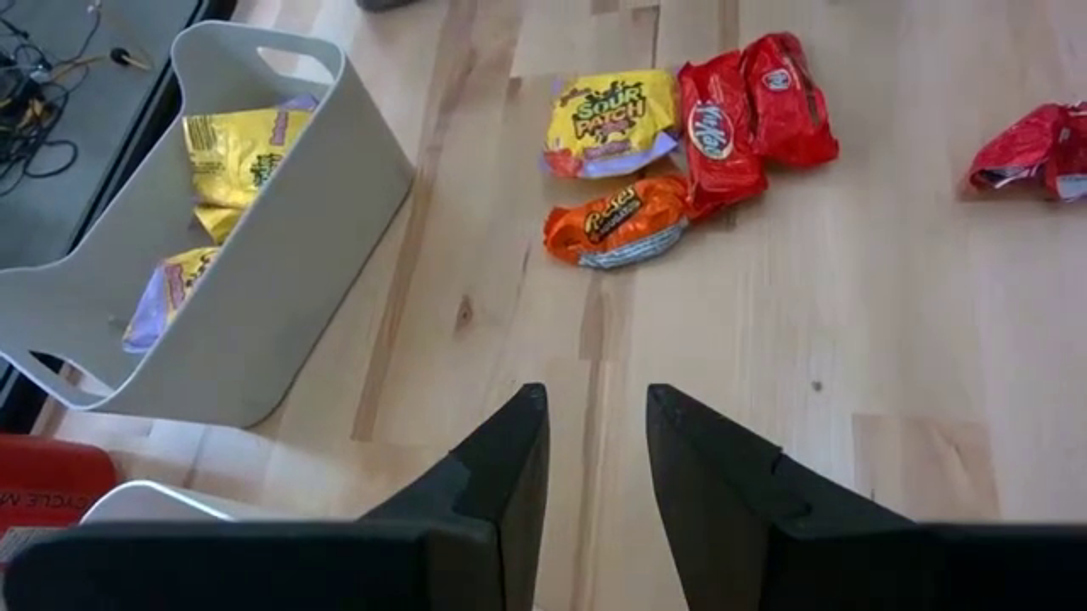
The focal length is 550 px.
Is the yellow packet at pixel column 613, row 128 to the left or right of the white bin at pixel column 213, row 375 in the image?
Right
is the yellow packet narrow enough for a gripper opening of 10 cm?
Yes
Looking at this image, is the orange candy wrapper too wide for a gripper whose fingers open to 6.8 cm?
No
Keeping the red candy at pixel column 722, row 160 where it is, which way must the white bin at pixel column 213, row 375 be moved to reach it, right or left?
Right
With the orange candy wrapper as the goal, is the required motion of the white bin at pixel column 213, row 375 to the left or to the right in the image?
Right
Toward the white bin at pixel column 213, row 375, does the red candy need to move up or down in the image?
Down
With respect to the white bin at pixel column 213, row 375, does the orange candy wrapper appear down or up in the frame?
Up
